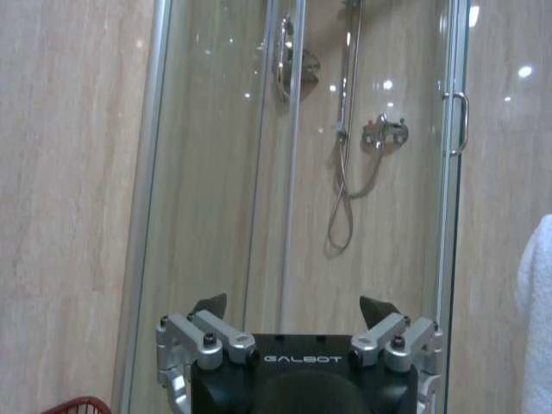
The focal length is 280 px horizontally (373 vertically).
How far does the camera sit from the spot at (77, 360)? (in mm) 653 millimeters
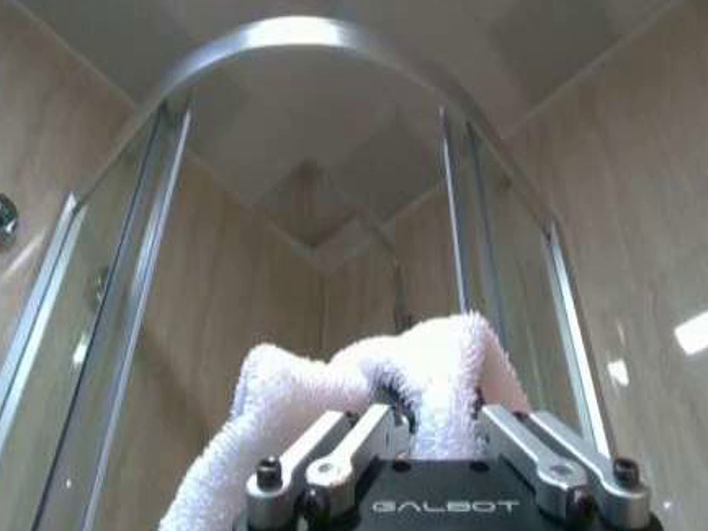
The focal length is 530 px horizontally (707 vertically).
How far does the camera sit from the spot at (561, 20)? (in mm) 1334 millimeters
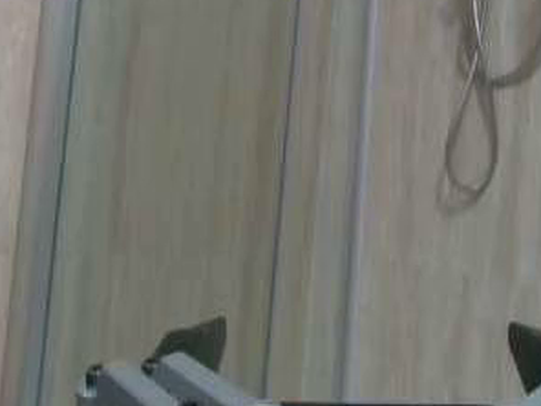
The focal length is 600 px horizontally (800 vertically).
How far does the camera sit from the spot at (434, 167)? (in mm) 1312 millimeters
